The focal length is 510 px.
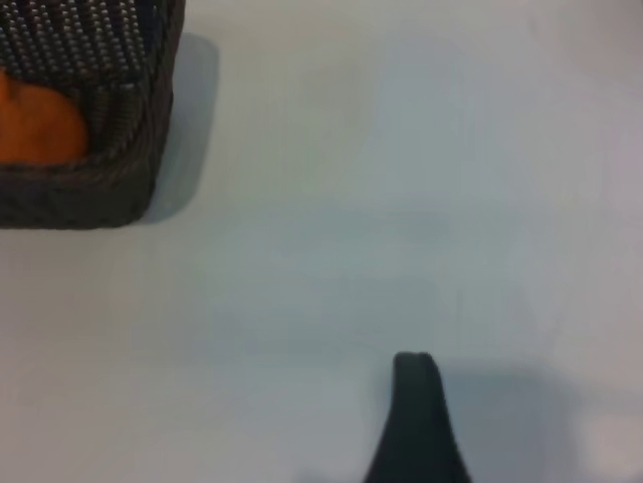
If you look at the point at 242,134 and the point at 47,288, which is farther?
the point at 242,134

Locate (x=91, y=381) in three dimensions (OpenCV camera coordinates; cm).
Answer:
(-13.5, 8.8, 30.2)

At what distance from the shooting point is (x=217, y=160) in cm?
42.6

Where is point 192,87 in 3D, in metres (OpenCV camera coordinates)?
(-0.124, -0.135, 0.488)

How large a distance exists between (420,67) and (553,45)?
5.52 inches

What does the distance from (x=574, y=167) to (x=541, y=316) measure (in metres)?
0.146

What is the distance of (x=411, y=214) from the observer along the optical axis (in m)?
0.386

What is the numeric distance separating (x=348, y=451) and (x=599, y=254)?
21.9 centimetres

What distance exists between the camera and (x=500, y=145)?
430 mm

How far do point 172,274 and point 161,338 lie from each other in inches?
1.95

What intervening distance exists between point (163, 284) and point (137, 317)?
0.028m

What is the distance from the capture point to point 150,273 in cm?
35.5

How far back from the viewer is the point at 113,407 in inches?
11.50

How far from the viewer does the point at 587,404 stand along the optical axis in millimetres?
288

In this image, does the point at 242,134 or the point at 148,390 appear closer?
the point at 148,390

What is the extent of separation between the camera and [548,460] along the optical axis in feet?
0.878

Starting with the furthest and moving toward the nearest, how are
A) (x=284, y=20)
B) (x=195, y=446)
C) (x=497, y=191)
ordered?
(x=284, y=20), (x=497, y=191), (x=195, y=446)

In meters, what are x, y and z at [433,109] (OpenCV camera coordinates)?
(0.097, -0.108, 0.461)

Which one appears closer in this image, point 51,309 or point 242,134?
point 51,309

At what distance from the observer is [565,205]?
385 mm

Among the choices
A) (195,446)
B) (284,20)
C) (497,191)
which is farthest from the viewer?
(284,20)

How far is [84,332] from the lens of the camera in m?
0.324

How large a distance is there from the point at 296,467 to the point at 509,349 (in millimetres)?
143
